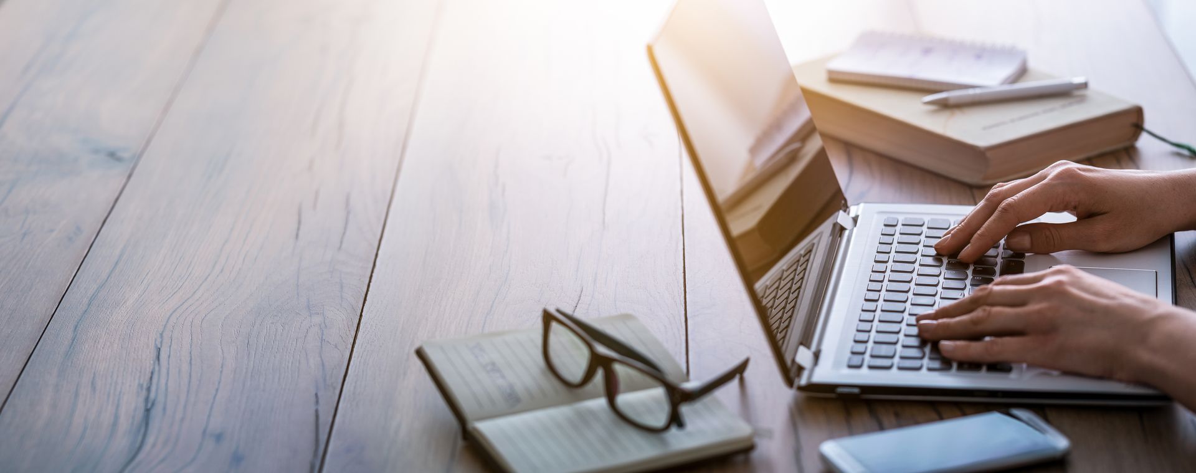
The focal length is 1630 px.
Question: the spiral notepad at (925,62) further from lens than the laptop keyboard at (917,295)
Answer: Yes.

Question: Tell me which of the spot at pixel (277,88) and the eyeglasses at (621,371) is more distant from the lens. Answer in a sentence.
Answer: The spot at pixel (277,88) sits farther back.

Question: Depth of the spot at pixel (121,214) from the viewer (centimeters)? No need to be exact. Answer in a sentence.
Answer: I'd say 126 cm.

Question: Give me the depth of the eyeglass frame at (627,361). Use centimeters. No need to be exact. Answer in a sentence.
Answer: It's roughly 90 cm from the lens.

